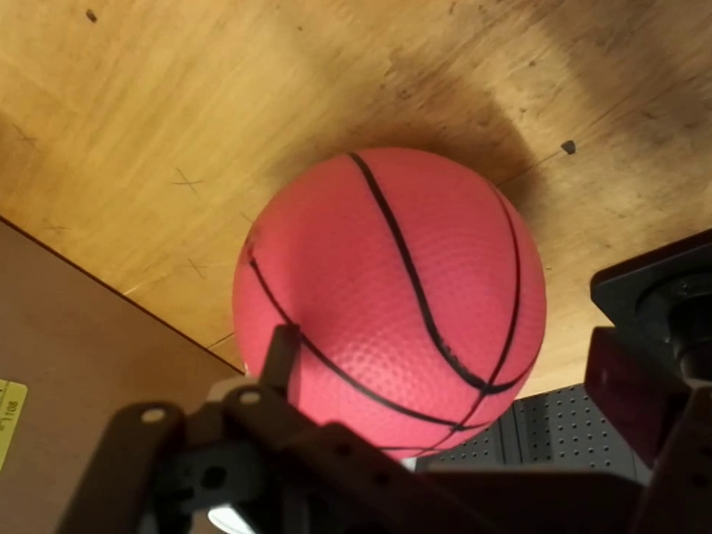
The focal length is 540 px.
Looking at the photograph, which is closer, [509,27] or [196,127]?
[509,27]

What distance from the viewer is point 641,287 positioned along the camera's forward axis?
246 millimetres

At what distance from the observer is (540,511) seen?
0.09 meters

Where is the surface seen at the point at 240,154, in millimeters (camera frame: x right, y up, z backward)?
(-53, 52, -251)

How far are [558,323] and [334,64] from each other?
0.18 metres

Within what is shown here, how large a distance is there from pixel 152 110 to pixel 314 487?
0.677 ft

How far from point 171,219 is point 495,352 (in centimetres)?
19.8

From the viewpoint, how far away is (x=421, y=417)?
167 mm

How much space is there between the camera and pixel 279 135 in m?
0.24

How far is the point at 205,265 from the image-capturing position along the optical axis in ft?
1.05

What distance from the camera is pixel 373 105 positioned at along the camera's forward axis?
0.22 meters

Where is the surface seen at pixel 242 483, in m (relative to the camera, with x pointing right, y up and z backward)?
(-0.024, -0.046, -0.114)

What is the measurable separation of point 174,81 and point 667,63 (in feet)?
0.61

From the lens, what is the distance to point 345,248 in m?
0.17

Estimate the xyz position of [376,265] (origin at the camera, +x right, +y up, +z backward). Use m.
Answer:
(0.006, 0.000, -0.164)

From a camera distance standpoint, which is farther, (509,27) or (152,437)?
(509,27)

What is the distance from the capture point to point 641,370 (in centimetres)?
13.4

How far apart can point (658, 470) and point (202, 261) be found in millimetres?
270

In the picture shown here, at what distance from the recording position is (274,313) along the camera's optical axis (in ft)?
0.56

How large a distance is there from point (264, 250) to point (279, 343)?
4.9 centimetres

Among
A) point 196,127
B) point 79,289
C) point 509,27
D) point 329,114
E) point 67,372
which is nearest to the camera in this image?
point 509,27

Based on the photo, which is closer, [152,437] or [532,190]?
[152,437]

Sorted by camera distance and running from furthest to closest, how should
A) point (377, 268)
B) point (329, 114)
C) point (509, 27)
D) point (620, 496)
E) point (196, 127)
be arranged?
1. point (196, 127)
2. point (329, 114)
3. point (509, 27)
4. point (377, 268)
5. point (620, 496)
